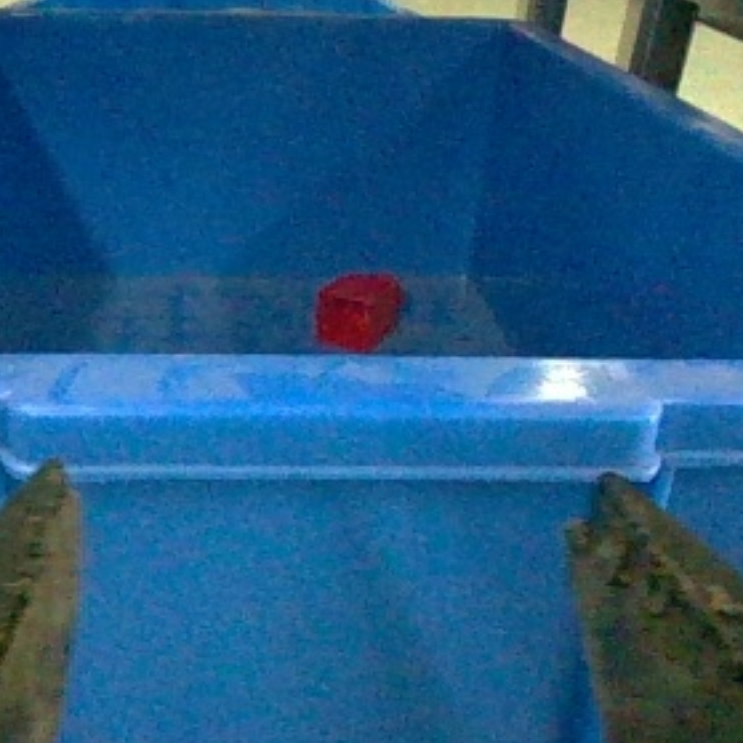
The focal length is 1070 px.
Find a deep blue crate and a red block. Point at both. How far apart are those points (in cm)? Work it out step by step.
Deep blue crate: at (328, 675), depth: about 22.5 cm
Red block: at (358, 307), depth: about 58.7 cm
Difference in the image plane: about 7.8 cm
Depth difference = 58.7 - 22.5 = 36.2 cm
Straight-line distance = sqrt(difference in the image plane^2 + depth difference^2) = sqrt(7.8^2 + 36.2^2) = 37.0 cm
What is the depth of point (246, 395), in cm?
19.6
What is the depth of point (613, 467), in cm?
19.7
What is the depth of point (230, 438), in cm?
19.2
